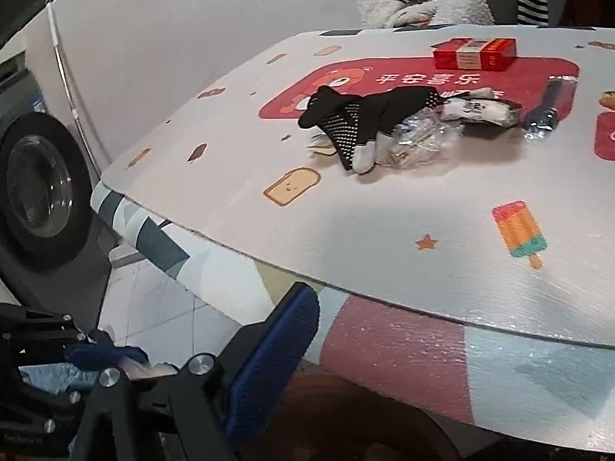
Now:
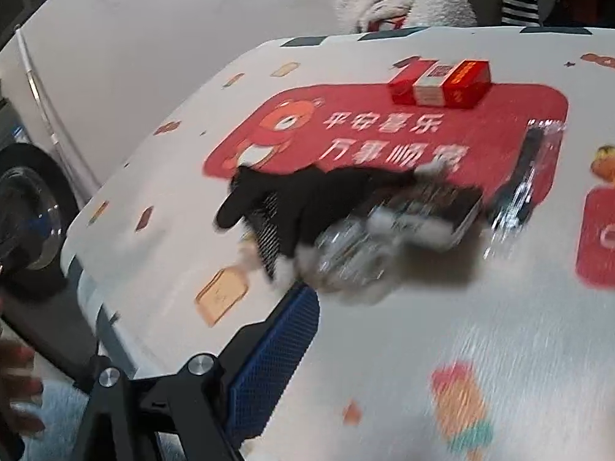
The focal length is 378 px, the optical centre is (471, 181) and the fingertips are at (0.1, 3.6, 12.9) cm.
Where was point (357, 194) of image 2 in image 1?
[429, 99]
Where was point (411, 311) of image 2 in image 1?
[472, 177]
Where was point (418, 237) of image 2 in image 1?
[485, 113]
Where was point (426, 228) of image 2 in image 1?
[490, 107]
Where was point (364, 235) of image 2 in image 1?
[437, 123]
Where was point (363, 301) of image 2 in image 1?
[431, 174]
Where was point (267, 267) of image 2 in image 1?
[344, 158]
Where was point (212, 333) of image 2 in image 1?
[283, 212]
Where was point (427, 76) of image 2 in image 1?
[466, 46]
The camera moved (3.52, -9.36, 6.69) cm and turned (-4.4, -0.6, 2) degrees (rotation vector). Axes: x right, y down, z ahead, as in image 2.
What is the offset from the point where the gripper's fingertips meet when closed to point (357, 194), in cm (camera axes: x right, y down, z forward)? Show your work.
Match in image 1: (429, 99)
Lens distortion: small
With the camera's turn undone = (429, 99) rotated by (4.4, 0.6, -2) degrees = (429, 70)
Parallax in y = 70 − 194 = -124 px
Pixels from centre = 70 − 181 = -111 px
Depth = (focal length × move down − pixels from centre × move ahead) ÷ parallax = (378 × (-9.36) − (-111) × 6.69) ÷ (-124) = (-3538.08 − (-742.59)) ÷ (-124) = -2795.49 ÷ (-124) = 22.5 cm
Right of the camera ≈ -7.0 cm
Down from the camera ≈ 0.8 cm
From the fingertips = (right, down, depth) − fingertips = (-7.0, 0.8, 22.5) − (0.1, 3.6, 12.9) = (-7.1, -2.8, 9.6) cm
If I closed now, would that point be between the fingertips? no
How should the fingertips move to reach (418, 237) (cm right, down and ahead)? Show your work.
Match in image 1: (485, 113)
Lens distortion: small
With the camera's turn undone = (485, 113) rotated by (4.4, 0.6, -2) degrees = (486, 82)
Parallax in y = 82 − 237 = -155 px
Pixels from centre = 82 − 181 = -99 px
Depth = (focal length × move down − pixels from centre × move ahead) ÷ parallax = (378 × (-9.36) − (-99) × 6.69) ÷ (-155) = (-3538.08 − (-662.31)) ÷ (-155) = -2875.77 ÷ (-155) = 18.6 cm
Right of the camera = (x − centre x) × depth ÷ focal length = (418 − 471) × 18.6 ÷ 378 = -2.6 cm
Down from the camera = (y − centre y) × depth ÷ focal length = (237 − 181) × 18.6 ÷ 378 = 2.8 cm
From the fingertips = (right, down, depth) − fingertips = (-2.6, 2.8, 18.6) − (0.1, 3.6, 12.9) = (-2.7, -0.8, 5.7) cm
If I closed now, would that point be between the fingertips? no
